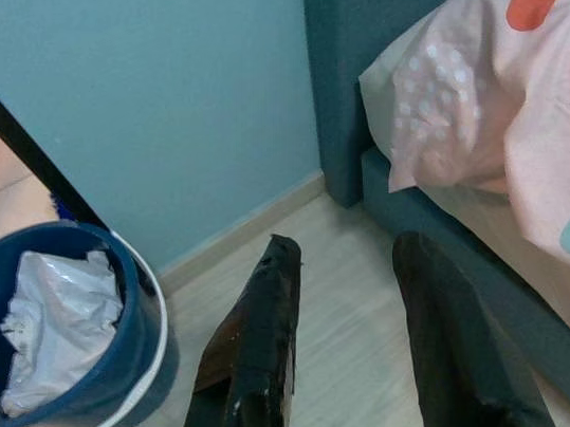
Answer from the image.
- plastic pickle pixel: no plastic pickle visible
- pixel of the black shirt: not visible
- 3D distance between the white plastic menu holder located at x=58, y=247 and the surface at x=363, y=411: not visible
- camera depth of the pale wood floor located at x=332, y=307: 89.0 centimeters
